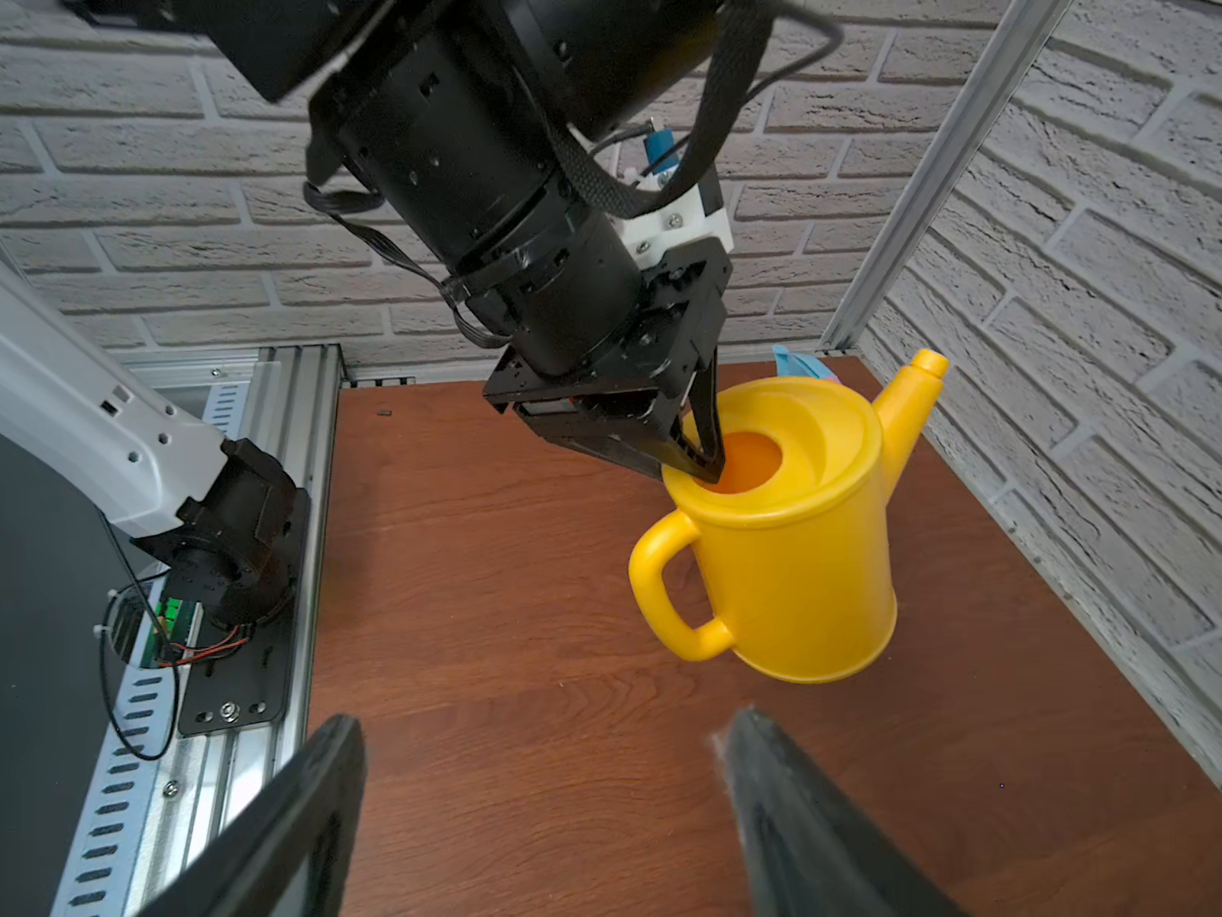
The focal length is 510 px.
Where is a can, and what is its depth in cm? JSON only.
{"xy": [787, 556], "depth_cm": 21.2}
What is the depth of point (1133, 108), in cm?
45.9
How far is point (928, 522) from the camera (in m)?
0.561
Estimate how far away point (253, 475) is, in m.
0.357
